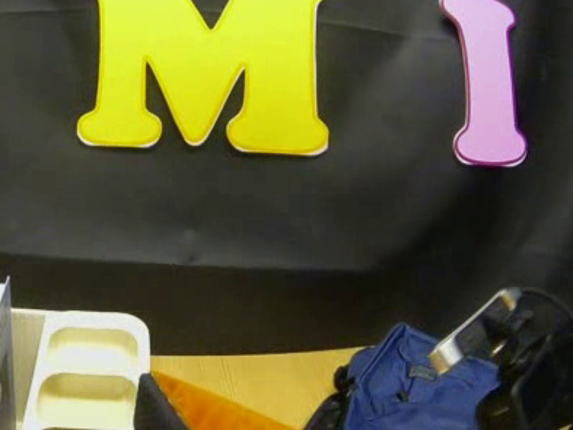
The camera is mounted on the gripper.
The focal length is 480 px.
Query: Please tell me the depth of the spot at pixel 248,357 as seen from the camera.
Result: 65.2 centimeters.
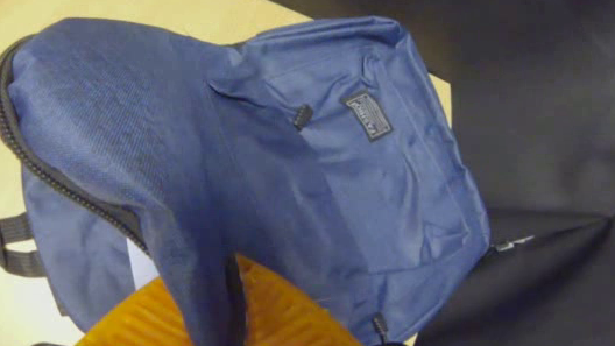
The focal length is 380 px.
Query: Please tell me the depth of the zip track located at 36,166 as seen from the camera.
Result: 10.2 centimeters.
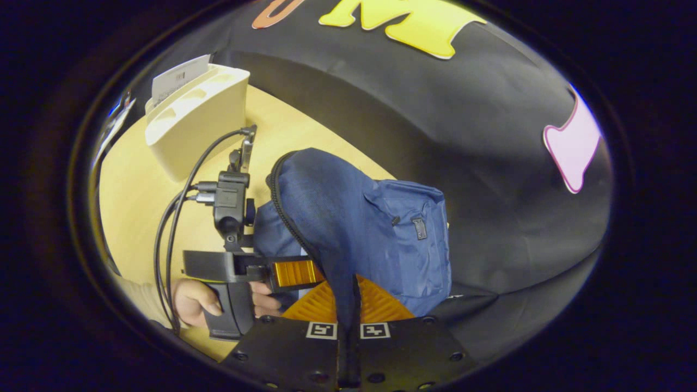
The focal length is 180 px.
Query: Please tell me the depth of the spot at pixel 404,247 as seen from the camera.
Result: 27.4 centimeters.
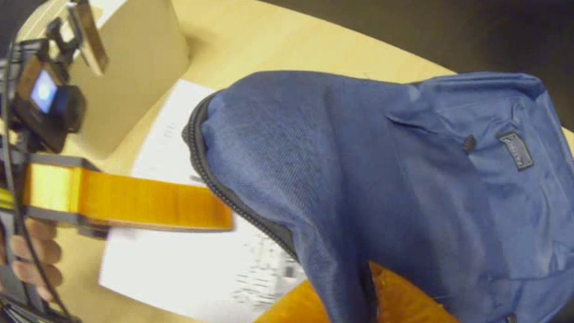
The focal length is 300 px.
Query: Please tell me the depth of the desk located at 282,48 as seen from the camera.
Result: 40.0 centimeters.
